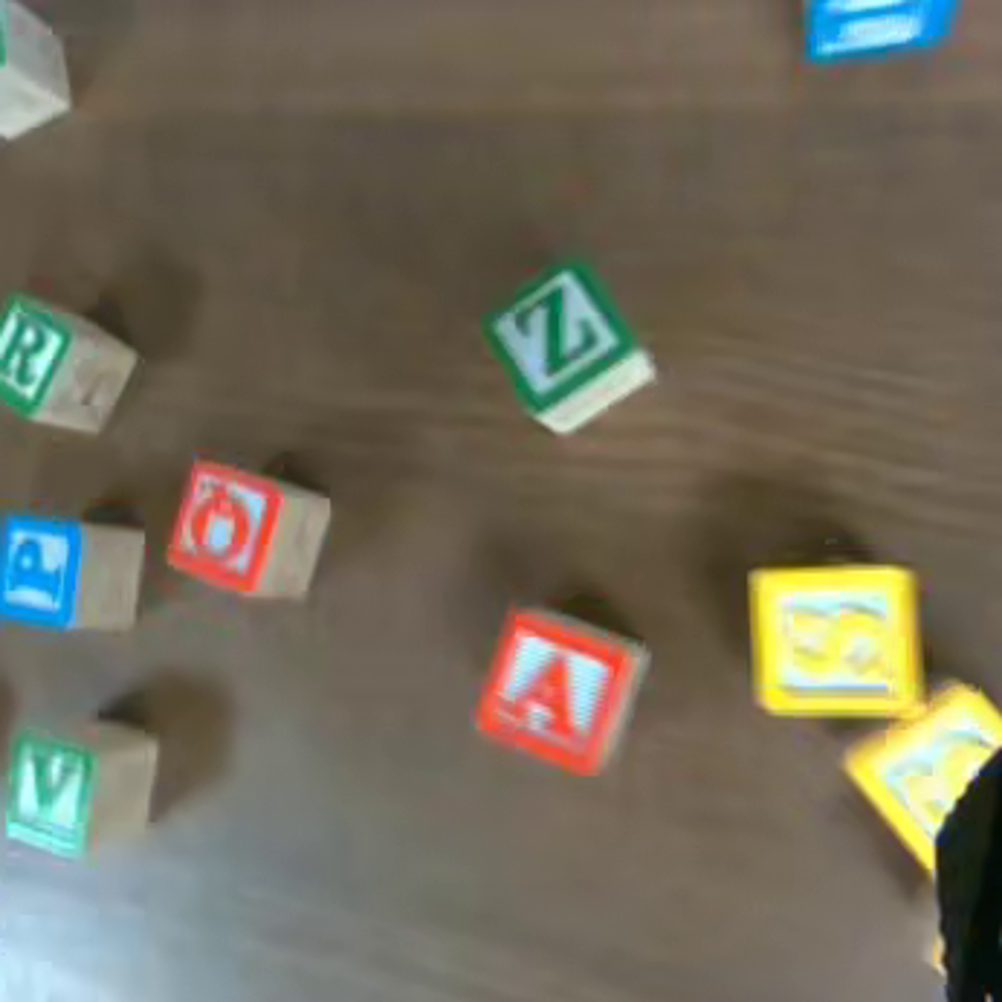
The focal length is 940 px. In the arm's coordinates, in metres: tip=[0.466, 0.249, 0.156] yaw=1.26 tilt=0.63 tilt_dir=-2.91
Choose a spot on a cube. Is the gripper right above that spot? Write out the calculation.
Cube: at (1, 73)
Spot straight below the gripper: (616, 710)
Gap right in the picture ≈ -0.194 m
Gap up in the picture ≈ 0.194 m
Picture right, in the arm's axes = (cos(yaw), sin(yaw)) = (cos(1.26), sin(1.26)) = (0.306, 0.952)
Picture up, in the arm's axes = (-sin(yaw), cos(yaw)) = (-0.952, 0.306)
Move = gap right · picture right + gap up · picture up = -0.194 · (0.306, 0.952) + 0.194 · (-0.952, 0.306) = (-0.244, -0.125) m
Target = tip + move = (0.466, 0.249) + (-0.244, -0.125) = (0.222, 0.124) m
Distance to move = √((-0.244)² + (-0.125)²) = 0.274 m
Lined up (within 0.02 m)? 0.274 ≥ 0.02, so no
